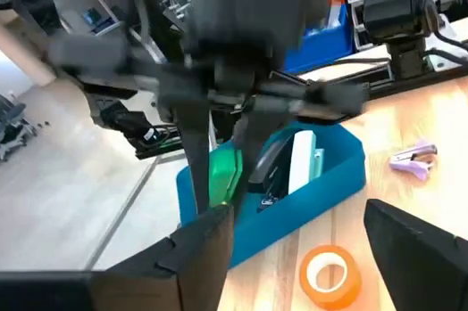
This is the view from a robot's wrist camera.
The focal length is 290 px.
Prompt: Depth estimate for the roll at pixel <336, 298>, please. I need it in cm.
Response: 27.9 cm

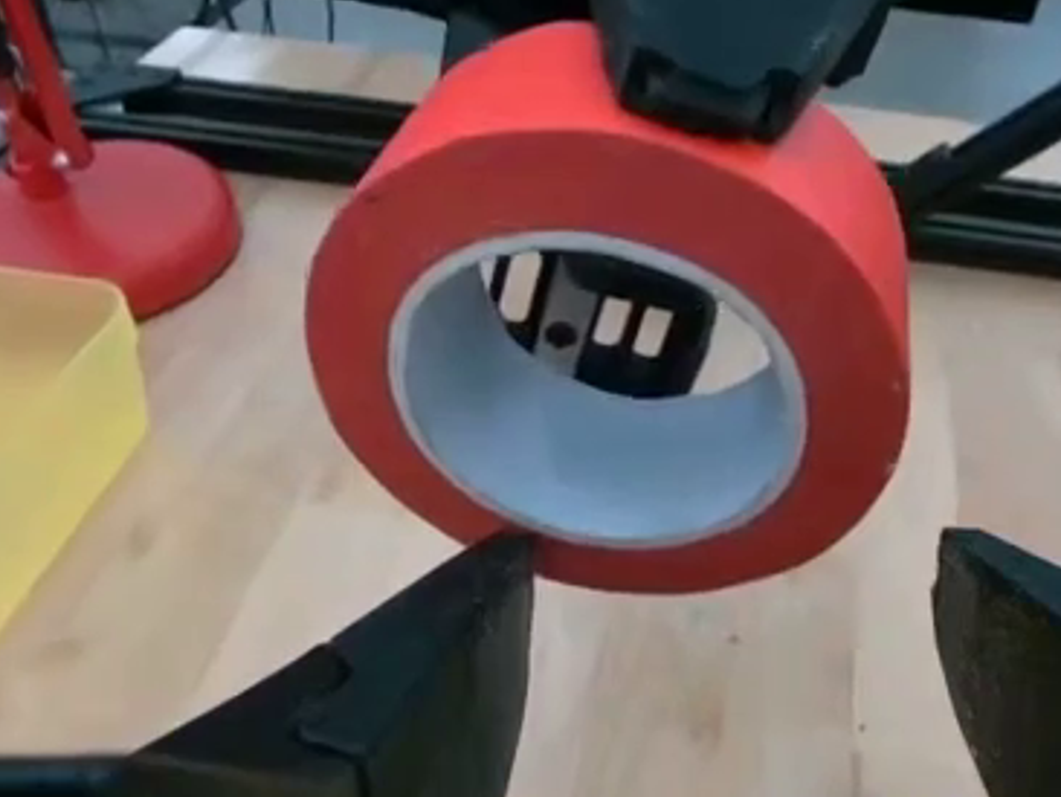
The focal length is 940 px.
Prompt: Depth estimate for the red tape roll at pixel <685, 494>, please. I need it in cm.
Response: 10.7 cm

